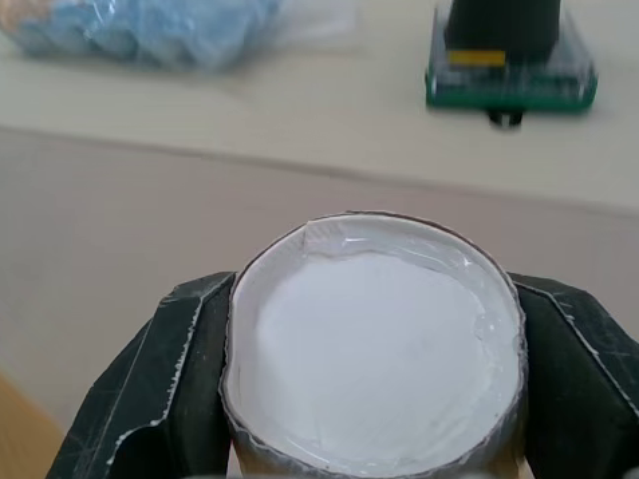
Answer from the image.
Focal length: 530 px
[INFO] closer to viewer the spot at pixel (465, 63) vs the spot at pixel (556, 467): The spot at pixel (556, 467).
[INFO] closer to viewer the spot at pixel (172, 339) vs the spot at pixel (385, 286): The spot at pixel (172, 339).
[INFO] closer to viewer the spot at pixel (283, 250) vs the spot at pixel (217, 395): The spot at pixel (217, 395).
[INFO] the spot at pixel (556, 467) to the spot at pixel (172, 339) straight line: 54 mm.
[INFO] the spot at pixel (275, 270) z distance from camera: 95 mm.
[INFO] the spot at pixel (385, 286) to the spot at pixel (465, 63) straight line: 324 mm.
